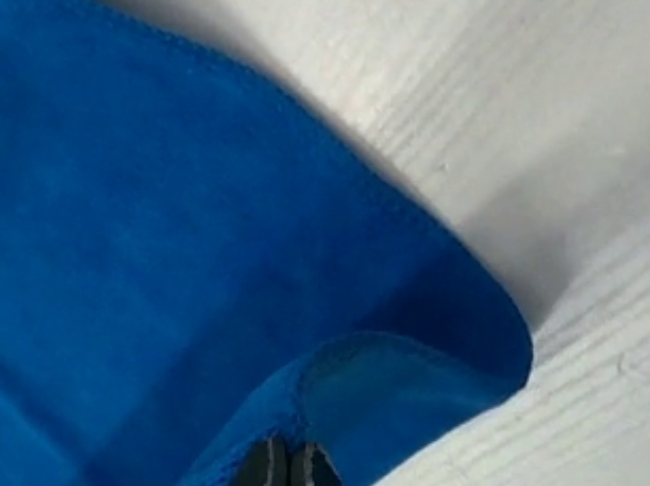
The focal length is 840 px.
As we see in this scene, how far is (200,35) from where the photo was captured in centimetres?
21.5

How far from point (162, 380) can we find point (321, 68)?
12.4cm

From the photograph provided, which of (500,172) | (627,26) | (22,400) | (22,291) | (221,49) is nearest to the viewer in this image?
(627,26)

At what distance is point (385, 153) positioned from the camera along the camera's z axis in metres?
0.205

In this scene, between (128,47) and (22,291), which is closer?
(128,47)

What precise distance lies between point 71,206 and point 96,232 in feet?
0.036

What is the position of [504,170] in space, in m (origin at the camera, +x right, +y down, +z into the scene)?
(0.040, -0.016, 0.193)

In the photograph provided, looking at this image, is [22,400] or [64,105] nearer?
[64,105]

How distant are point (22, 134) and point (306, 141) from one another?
9.5 centimetres

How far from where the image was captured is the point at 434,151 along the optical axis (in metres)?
0.199

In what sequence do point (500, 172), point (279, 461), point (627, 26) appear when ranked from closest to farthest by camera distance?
point (279, 461) → point (627, 26) → point (500, 172)

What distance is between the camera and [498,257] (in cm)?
20.2

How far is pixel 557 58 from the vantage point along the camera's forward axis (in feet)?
0.585

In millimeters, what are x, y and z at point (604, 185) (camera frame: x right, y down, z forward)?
(60, -12, 184)

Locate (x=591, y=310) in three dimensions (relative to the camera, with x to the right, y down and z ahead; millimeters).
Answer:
(62, 16, 196)

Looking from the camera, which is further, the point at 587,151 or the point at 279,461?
the point at 587,151

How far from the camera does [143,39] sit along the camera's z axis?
21.6cm

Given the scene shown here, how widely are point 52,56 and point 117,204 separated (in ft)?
0.148

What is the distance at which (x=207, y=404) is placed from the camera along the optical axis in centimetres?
26.8

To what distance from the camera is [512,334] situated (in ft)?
0.666

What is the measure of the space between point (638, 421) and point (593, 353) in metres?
0.021

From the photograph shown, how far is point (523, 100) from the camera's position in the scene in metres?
0.185

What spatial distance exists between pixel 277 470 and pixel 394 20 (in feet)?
0.359
